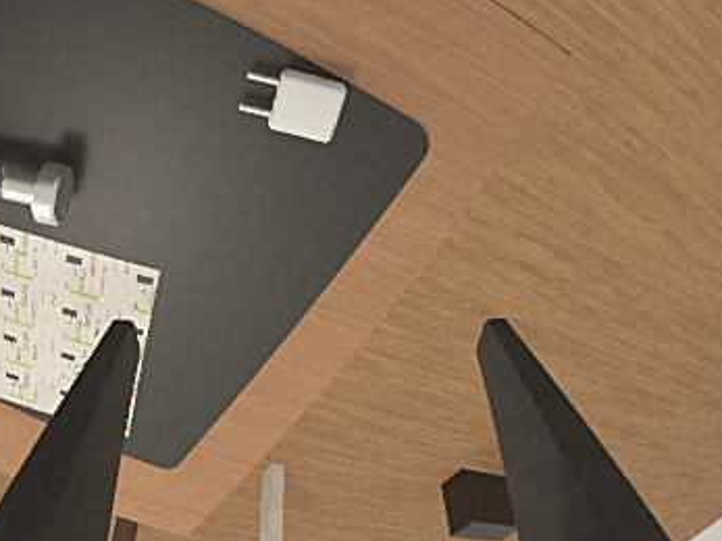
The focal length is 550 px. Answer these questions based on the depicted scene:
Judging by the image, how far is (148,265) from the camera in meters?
0.35

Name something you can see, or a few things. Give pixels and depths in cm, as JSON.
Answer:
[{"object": "charger", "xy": [300, 105], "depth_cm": 27.9}, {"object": "bolt", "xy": [21, 186], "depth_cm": 27.3}]

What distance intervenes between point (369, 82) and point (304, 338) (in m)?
0.20

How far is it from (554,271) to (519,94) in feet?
4.26

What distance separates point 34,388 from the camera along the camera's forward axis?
0.42 metres

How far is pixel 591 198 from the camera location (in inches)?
54.20

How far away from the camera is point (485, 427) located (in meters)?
1.94

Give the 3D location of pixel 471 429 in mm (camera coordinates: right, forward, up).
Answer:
(413, 1936, -585)

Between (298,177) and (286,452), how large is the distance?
69.37 inches

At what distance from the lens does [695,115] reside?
1260mm

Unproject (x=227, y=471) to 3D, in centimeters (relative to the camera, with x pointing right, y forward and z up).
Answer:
(-12.6, 51.3, -20.4)

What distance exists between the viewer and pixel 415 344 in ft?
5.32

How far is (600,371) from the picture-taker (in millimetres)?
1835

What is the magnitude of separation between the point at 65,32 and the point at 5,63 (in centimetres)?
4.6

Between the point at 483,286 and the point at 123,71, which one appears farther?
the point at 483,286

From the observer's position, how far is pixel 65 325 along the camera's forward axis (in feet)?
1.23
